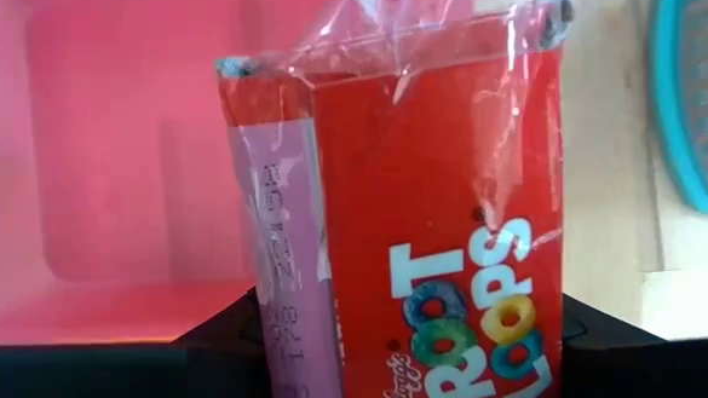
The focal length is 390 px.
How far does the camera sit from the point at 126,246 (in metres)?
0.235

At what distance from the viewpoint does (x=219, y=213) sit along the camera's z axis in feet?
0.753

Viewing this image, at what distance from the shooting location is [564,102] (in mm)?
214

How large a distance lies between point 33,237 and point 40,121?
0.070 meters

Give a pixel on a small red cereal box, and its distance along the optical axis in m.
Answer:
(422, 225), 0.054 m

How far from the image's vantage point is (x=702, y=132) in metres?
0.191

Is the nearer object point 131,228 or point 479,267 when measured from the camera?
point 479,267

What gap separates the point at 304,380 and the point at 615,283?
0.220 metres

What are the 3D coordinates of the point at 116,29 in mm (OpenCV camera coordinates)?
(-139, -99, 231)

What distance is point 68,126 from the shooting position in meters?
0.235

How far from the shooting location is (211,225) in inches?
9.06

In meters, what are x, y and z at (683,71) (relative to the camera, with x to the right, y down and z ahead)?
(0.169, -0.065, 0.197)

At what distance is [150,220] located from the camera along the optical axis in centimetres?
23.3

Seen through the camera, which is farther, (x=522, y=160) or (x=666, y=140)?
(x=666, y=140)

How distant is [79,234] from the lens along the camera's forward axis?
0.237 metres

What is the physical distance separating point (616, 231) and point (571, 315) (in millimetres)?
182

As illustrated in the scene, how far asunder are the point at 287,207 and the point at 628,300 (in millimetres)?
234

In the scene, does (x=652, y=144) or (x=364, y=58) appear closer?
(x=364, y=58)
